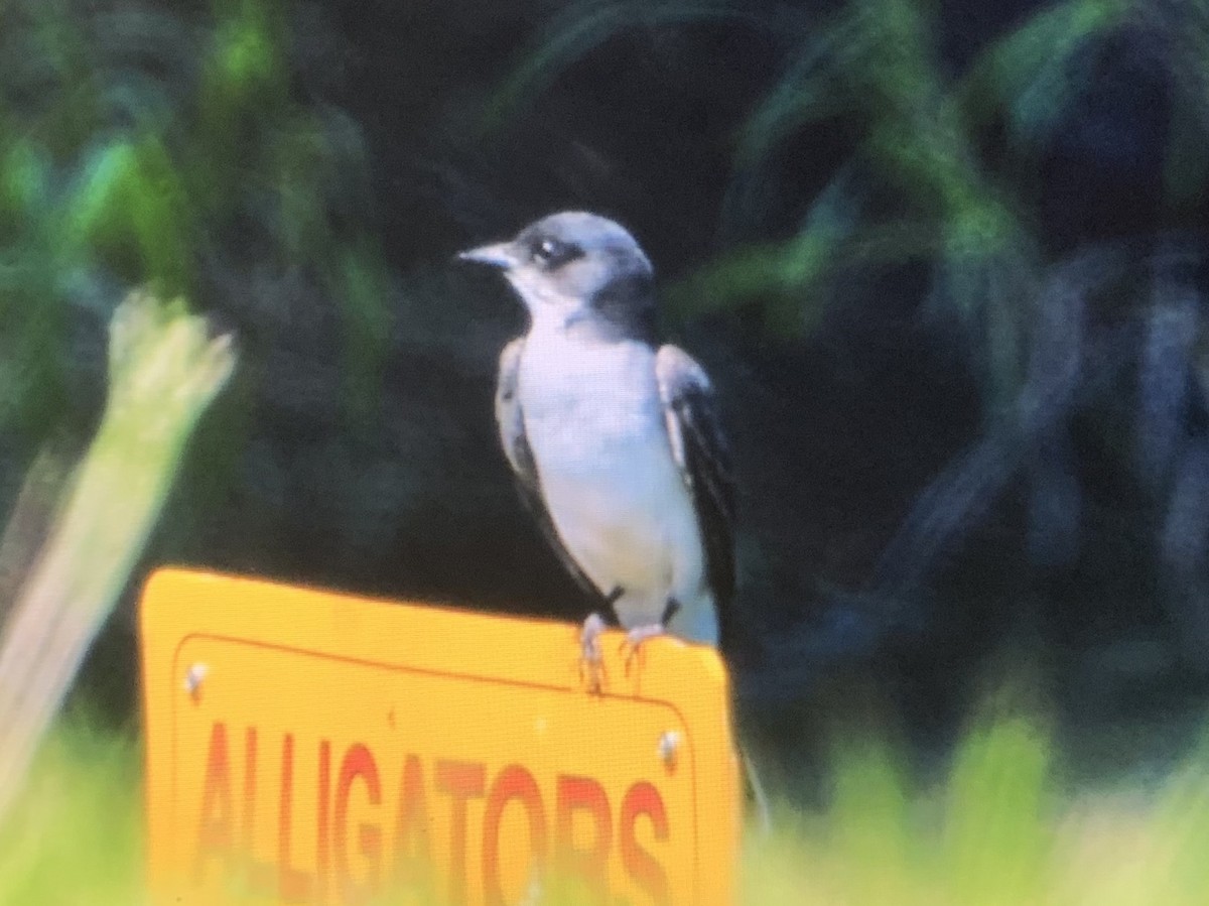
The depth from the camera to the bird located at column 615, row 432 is 75.0cm.
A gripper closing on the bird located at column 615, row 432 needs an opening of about 6.2cm.
